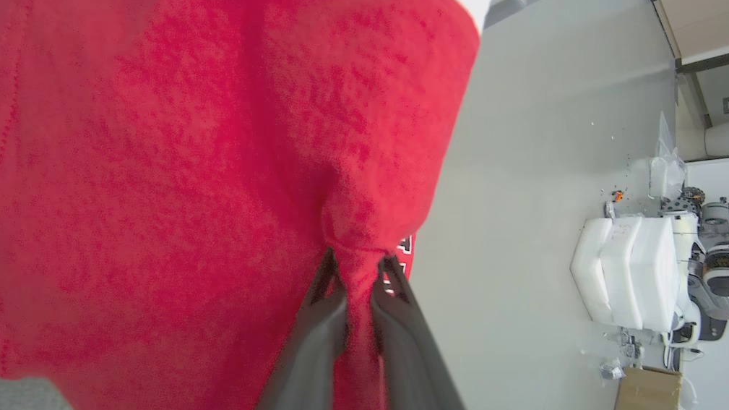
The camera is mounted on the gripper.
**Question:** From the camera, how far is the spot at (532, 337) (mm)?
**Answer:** 1208

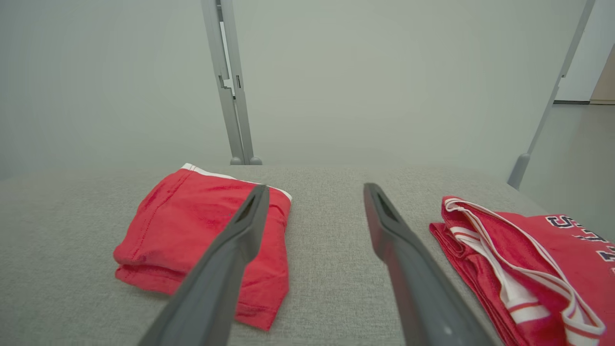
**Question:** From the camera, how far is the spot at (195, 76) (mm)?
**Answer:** 682

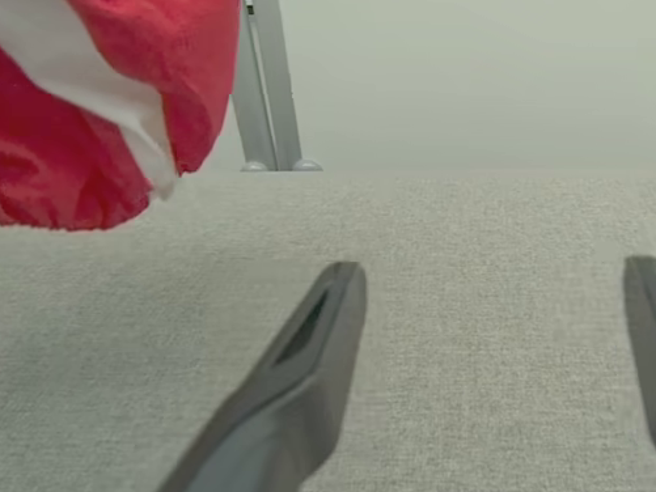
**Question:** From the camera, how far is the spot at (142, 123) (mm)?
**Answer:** 231

